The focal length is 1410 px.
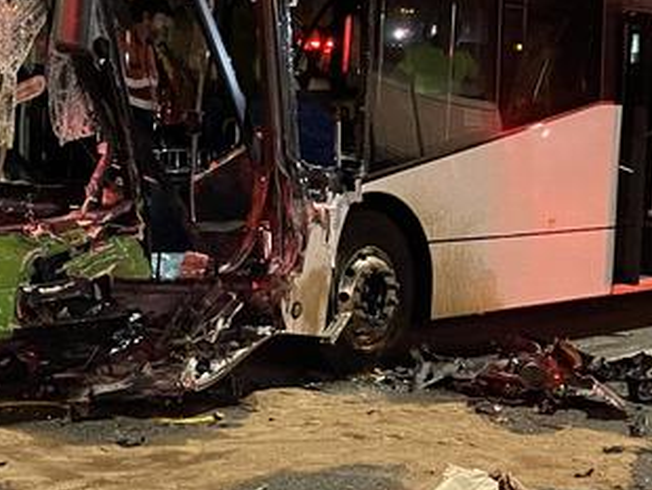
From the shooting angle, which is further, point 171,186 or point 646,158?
point 646,158

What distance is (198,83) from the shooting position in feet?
27.8

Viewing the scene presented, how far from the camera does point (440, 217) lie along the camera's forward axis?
9926 millimetres

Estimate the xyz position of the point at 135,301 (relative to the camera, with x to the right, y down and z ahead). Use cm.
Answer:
(-110, 33, 815)

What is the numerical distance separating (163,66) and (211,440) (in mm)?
2263

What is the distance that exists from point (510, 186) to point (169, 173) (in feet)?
10.4

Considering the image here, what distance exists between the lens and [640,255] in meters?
11.9

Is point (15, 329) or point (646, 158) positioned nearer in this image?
point (15, 329)

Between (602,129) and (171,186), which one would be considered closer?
(171,186)

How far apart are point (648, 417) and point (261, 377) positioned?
2.58m

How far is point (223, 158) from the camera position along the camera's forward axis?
855cm

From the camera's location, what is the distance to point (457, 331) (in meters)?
11.9

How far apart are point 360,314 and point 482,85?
1976 millimetres

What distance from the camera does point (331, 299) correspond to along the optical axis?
907 cm

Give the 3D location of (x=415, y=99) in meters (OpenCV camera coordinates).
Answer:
(0.61, -0.99, 9.62)

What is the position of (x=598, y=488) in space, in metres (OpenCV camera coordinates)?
(1.35, 1.21, 6.97)

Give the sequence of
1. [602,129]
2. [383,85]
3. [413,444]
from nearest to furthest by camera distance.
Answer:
1. [413,444]
2. [383,85]
3. [602,129]

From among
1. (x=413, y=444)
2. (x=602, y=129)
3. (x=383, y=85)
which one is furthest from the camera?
(x=602, y=129)

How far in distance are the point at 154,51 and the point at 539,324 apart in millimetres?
5417

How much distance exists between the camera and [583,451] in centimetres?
775

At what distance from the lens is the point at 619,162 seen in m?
11.6

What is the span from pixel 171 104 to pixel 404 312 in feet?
7.74

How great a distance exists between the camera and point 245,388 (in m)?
9.16
